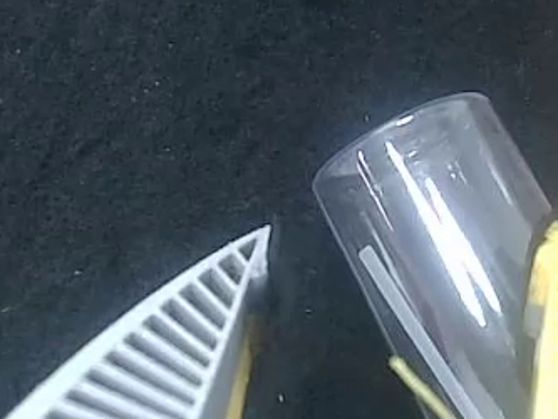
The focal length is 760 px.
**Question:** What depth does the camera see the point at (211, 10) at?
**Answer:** 0.202m

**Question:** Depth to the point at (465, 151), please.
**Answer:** 0.143m

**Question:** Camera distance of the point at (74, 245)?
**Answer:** 0.180m

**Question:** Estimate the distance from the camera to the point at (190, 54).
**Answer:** 0.197m

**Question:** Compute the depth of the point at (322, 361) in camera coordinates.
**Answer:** 0.173m

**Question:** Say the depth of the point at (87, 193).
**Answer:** 0.184m

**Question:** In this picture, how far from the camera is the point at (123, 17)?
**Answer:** 0.200m

